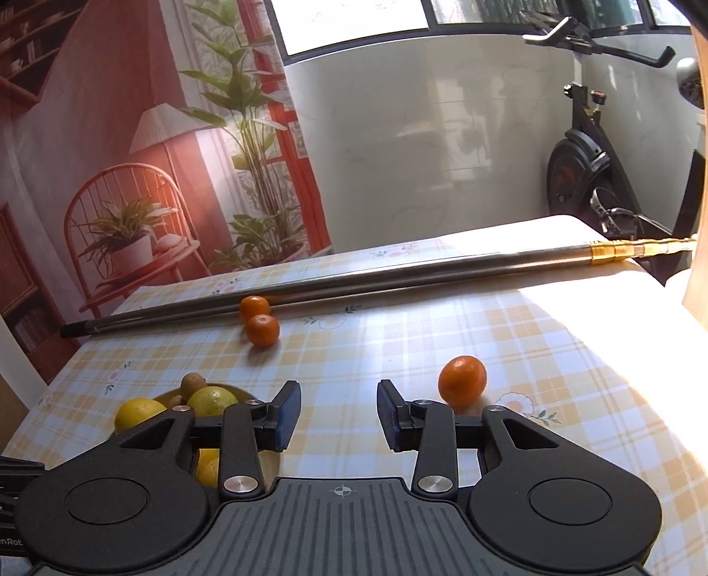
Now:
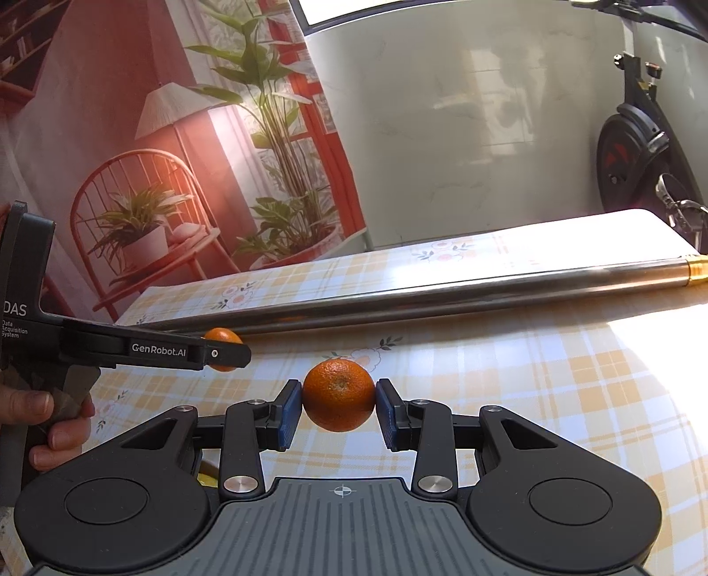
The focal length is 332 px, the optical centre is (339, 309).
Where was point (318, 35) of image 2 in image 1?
[296, 66]
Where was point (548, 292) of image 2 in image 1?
[470, 269]
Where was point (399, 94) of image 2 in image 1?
[366, 123]
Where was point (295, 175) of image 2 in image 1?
[269, 195]
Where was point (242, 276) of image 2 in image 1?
[229, 274]
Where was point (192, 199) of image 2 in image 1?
[176, 212]
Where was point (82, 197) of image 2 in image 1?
[77, 203]
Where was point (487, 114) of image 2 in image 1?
[446, 142]
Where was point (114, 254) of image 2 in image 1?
[103, 258]
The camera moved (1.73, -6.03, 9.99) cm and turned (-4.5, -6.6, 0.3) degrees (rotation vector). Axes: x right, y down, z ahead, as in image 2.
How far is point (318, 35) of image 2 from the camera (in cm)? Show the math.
Match in image 1: (296, 66)
Lens distortion: too large to triangulate
Estimated depth ≈ 93.4 cm
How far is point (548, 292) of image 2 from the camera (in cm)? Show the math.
Match in image 1: (470, 269)
Lens distortion: too large to triangulate
Estimated depth ≈ 23.6 cm
